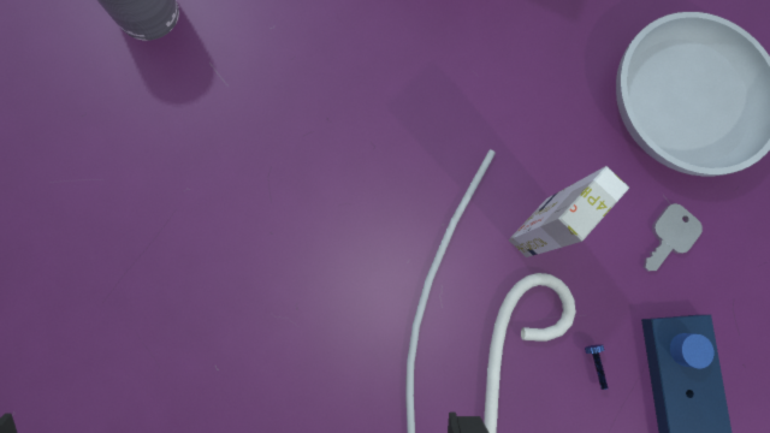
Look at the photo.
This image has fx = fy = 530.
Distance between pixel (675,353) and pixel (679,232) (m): 0.068 meters
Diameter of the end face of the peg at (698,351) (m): 0.017 meters
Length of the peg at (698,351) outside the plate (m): 0.010 meters
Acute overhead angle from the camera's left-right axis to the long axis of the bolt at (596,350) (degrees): 79°
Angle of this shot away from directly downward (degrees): 11°
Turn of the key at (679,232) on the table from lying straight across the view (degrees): 49°
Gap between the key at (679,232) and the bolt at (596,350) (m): 0.050 meters
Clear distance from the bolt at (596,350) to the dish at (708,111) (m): 0.106 meters
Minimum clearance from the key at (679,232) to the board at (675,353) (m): 0.026 meters
